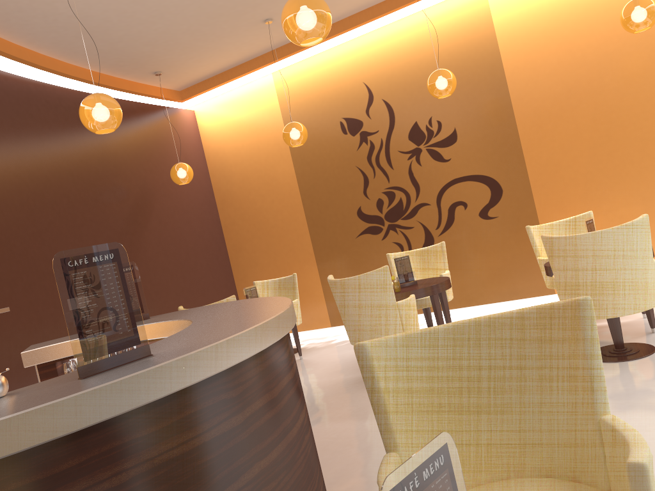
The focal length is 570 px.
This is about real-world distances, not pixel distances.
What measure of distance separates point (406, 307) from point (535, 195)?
2.69 meters

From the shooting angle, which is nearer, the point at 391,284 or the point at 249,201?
the point at 391,284

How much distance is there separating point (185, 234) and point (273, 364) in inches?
241

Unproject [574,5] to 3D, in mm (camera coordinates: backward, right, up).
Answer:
(-6303, 2747, 2669)

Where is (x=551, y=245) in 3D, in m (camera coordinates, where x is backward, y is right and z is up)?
(-4.20, 1.66, 0.00)

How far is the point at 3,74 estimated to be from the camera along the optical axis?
5825 millimetres

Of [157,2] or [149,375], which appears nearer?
[149,375]

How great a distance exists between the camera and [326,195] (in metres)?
8.01

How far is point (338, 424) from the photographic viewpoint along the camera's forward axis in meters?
4.20

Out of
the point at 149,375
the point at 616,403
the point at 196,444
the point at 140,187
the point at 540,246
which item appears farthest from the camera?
the point at 140,187

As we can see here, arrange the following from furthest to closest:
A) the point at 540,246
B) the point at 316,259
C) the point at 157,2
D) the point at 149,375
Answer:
the point at 316,259, the point at 540,246, the point at 157,2, the point at 149,375

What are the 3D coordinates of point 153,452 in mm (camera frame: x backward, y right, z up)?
(-1727, -529, -632)

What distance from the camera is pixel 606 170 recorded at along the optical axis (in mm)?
6351

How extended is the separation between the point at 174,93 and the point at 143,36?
6.82 feet

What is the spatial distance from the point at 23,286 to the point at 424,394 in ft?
15.8

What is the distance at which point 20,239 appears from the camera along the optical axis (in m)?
5.53

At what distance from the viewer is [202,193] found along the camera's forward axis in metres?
8.67

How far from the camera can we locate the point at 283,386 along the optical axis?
238cm

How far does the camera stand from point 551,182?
6627 mm

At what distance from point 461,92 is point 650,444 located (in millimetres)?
5057

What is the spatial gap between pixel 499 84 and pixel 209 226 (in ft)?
15.1

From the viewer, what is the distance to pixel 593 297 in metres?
4.06

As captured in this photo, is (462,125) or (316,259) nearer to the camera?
(462,125)
